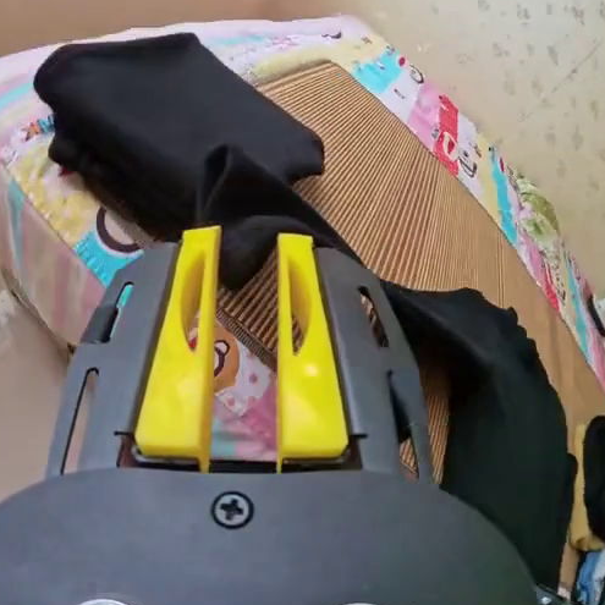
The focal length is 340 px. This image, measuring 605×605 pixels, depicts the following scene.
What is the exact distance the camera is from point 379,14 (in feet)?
4.445

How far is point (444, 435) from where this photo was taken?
0.555 m

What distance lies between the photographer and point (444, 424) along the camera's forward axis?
1.861 feet

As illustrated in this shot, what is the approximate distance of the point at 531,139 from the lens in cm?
156.7

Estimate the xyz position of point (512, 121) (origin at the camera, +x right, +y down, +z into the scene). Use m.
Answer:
(1.180, -0.907, 1.537)

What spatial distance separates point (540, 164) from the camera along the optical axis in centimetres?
163.3

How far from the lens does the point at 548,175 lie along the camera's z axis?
1656 millimetres

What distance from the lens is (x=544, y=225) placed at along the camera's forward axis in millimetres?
1515

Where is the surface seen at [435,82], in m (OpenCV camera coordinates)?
(0.748, -1.110, 1.527)

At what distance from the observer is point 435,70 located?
148.5 centimetres

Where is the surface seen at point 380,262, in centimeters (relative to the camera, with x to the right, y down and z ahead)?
(14.6, -7.2, 63.8)

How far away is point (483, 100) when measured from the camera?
59.79 inches
